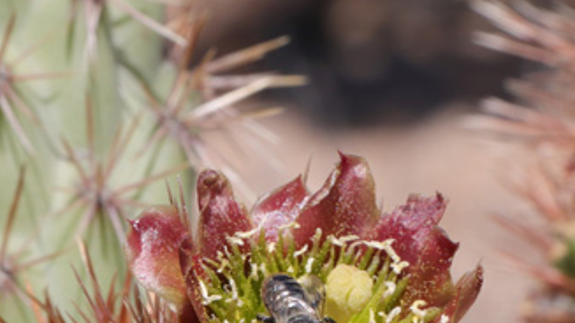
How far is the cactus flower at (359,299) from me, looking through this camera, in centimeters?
Roughly 18.4 cm from the viewpoint.
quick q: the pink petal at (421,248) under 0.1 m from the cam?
no
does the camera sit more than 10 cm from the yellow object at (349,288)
yes
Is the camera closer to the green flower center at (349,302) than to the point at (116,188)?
yes
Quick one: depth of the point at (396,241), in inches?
7.4 in, roughly.
